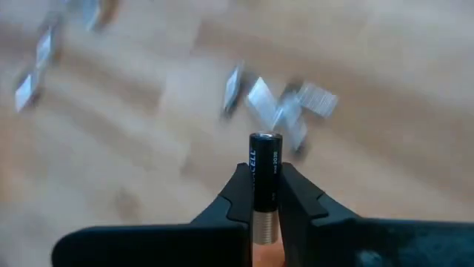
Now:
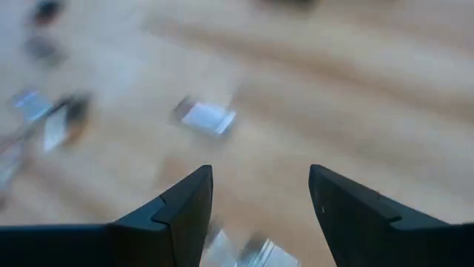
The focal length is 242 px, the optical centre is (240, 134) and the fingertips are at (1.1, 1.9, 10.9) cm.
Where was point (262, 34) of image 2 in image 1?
out of view
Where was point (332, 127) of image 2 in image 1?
out of view
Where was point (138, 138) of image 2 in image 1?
out of view
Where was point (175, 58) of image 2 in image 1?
out of view
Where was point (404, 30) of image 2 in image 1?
out of view
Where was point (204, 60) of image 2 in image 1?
out of view
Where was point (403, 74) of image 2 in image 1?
out of view
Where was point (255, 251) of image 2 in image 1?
[295, 90]
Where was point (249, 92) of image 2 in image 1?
out of view
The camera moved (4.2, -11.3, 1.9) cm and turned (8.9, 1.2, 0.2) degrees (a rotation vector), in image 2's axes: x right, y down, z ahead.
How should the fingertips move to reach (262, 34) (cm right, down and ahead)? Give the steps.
In image 1: out of view, so can't triangulate
Depth: about 18.9 cm
Right of the camera = (x - centre x) * depth / focal length = (262 - 240) * 18.9 / 242 = 1.7 cm
Down from the camera = (y - centre y) * depth / focal length = (34 - 134) * 18.9 / 242 = -7.8 cm
From the fingertips = (right, down, depth) - fingertips = (1.7, -7.8, 18.9) - (1.1, 1.9, 10.9) = (0.6, -9.7, 8.0) cm
If I closed now, would that point be between the fingertips? no
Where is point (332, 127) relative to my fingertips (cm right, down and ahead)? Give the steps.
In image 1: out of view, so can't triangulate
Depth: about 17.3 cm
Right of the camera = (x - centre x) * depth / focal length = (332 - 240) * 17.3 / 242 = 6.6 cm
Down from the camera = (y - centre y) * depth / focal length = (127 - 134) * 17.3 / 242 = -0.5 cm
From the fingertips = (right, down, depth) - fingertips = (6.6, -0.5, 17.3) - (1.1, 1.9, 10.9) = (5.5, -2.4, 6.4) cm
If I closed now, would that point be between the fingertips? no
